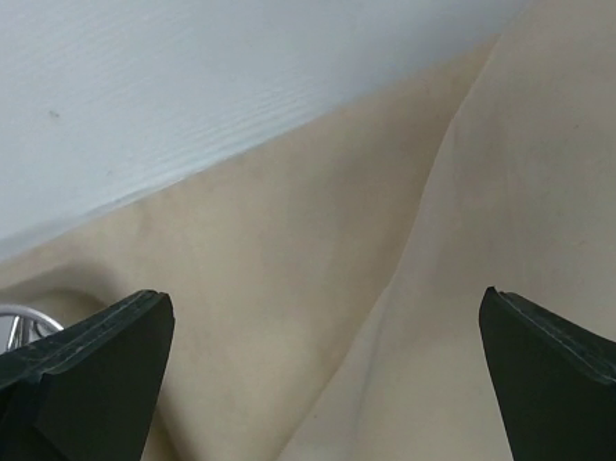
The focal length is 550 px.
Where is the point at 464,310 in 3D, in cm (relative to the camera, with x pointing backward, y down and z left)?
(-23.4, 3.5, -6.8)

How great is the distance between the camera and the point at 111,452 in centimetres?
11.3

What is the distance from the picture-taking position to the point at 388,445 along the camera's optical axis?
0.249 meters

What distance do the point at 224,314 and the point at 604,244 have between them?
0.166 metres

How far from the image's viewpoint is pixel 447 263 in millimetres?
232

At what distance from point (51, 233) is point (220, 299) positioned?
0.080 meters

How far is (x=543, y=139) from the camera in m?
0.219

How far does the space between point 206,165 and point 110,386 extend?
137 millimetres

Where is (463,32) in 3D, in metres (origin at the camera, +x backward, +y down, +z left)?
(-0.215, -0.079, -0.062)

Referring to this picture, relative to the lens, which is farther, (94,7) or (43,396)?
(94,7)

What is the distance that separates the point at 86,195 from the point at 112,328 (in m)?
0.144

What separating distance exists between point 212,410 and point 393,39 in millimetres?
182

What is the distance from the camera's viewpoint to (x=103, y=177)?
0.785ft

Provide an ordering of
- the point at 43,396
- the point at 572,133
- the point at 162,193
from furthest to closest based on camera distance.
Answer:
the point at 162,193, the point at 572,133, the point at 43,396

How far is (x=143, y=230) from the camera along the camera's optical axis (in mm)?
241

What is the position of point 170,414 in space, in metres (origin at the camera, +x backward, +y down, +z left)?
(-0.256, 0.086, 0.064)

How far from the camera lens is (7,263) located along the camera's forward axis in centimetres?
24.5

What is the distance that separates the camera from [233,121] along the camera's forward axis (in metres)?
0.230

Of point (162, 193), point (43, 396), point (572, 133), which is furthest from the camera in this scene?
point (162, 193)

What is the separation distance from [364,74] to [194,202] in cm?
9.0

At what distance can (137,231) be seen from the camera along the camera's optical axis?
242 mm

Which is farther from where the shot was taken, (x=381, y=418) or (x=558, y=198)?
(x=381, y=418)

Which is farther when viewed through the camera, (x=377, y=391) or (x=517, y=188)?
(x=377, y=391)
